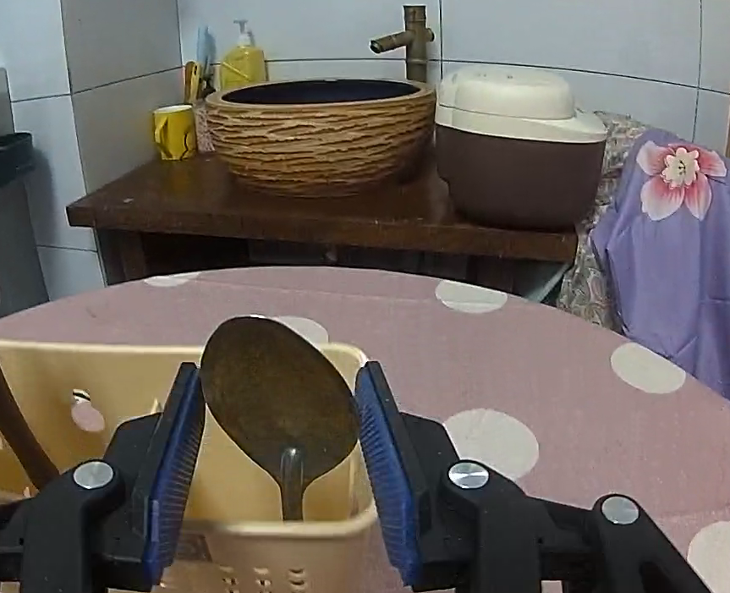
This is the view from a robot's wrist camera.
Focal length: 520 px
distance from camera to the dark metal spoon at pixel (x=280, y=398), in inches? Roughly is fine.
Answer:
I'd say 5 inches.
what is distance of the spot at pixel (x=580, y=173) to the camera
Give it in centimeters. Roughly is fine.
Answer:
The depth is 60 centimeters.
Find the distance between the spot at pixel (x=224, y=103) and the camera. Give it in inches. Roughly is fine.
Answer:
28 inches or so.
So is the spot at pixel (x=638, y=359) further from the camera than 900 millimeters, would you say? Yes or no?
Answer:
No
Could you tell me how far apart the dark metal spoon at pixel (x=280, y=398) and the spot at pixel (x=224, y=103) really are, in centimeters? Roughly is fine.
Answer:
They're about 69 centimeters apart.
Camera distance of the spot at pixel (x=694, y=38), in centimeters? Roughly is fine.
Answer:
Maybe 86 centimeters.
